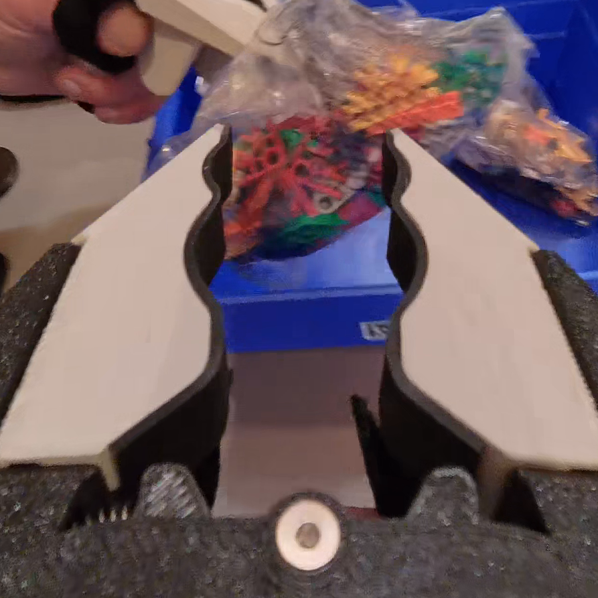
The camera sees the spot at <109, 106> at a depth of 261 mm.
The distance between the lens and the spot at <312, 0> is 157 mm.
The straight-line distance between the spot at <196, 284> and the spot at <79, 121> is 413 mm.
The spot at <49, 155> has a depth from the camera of 421 mm.
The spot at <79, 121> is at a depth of 433 mm.
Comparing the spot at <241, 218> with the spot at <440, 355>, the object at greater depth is the spot at <241, 218>.
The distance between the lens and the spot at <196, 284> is 87 mm.
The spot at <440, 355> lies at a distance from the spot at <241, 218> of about 120 mm.
